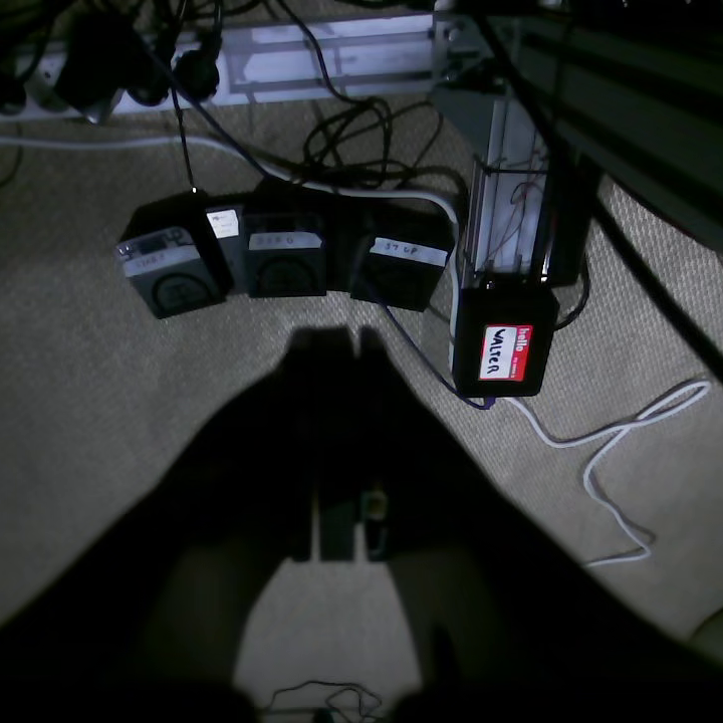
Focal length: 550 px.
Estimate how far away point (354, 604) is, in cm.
101.6
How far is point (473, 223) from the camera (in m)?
0.56
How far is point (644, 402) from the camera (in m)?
0.75
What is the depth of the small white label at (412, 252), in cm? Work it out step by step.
True size ≈ 8.1 cm
Endpoints: (373, 244), (445, 259)
Apparent size = √((445 − 373)² + (259 − 244)²) = 74 px
Depth = focal length × true size / apparent size = 550 × 8.1 / 74 = 60.2 cm
